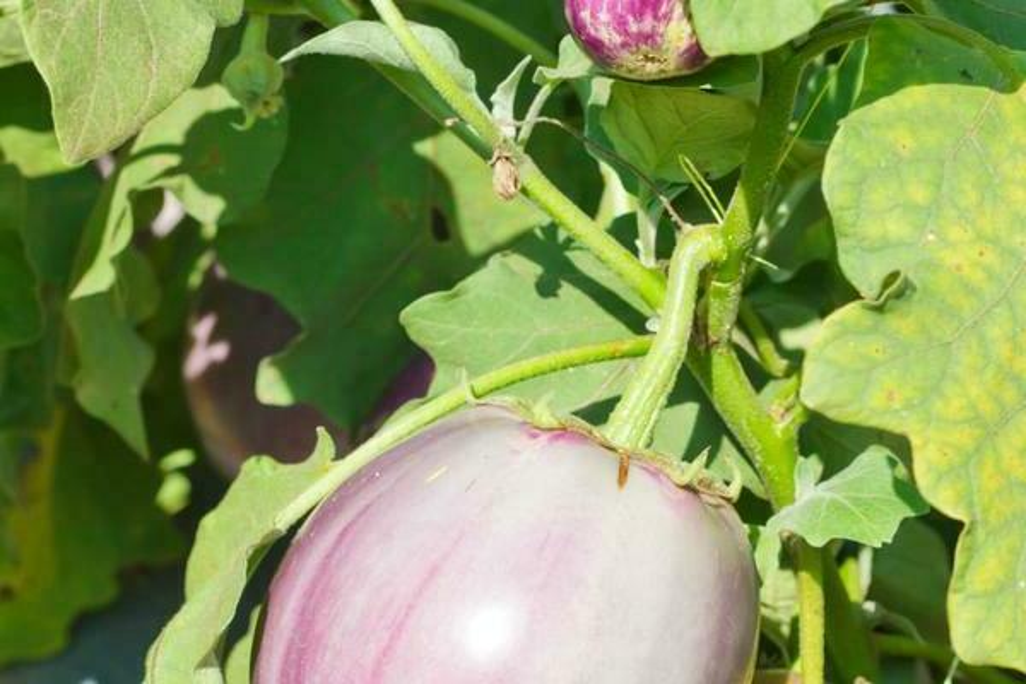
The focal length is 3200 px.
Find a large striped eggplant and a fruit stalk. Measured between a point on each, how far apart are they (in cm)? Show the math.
Large striped eggplant: at (512, 570), depth ≈ 63.2 cm
Fruit stalk: at (664, 344), depth ≈ 66.4 cm
Gap in the image plane ≈ 5.5 cm
Depth gap = 66.4 - 63.2 = 3.2 cm
Distance = √(gap in the image plane² + depth gap²) = √(5.5² + 3.2²) = 6.4 cm
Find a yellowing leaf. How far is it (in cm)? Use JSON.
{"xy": [941, 327], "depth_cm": 64.4}
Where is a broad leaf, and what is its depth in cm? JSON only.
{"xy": [368, 231], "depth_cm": 90.9}
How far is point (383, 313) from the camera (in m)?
0.901
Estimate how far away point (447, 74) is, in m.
0.692
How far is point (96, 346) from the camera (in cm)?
91.9
